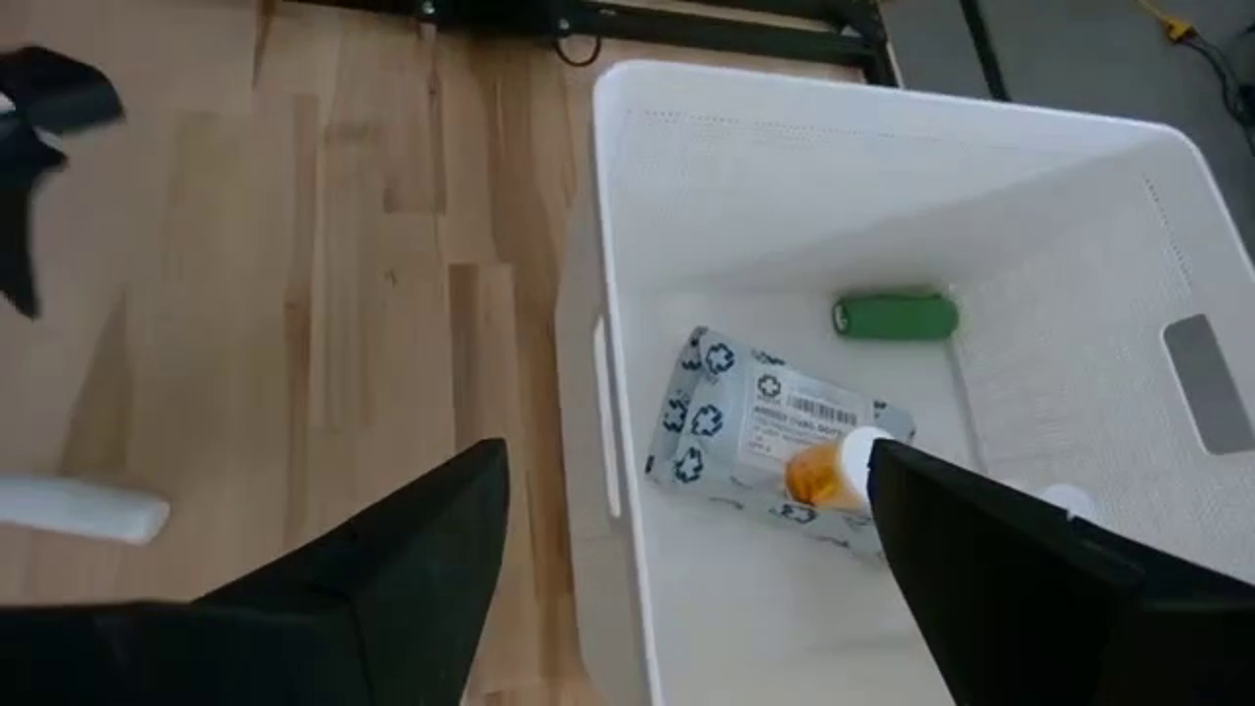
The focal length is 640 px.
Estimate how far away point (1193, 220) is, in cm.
37.1
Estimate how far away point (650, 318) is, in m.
0.475
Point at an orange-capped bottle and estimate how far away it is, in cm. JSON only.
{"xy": [834, 467], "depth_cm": 36.1}
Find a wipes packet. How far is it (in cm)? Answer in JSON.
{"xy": [755, 432], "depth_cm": 42.1}
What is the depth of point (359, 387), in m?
0.408
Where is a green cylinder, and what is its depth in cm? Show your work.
Location: (897, 312)
Edges: (895, 289), (895, 340)
Size in the image = 340 - 289 = 51 px
Physical size ~ 4.2 cm
Depth = focal length * physical size / size in the image = 640 * 4.2 / 51 = 52.7 cm
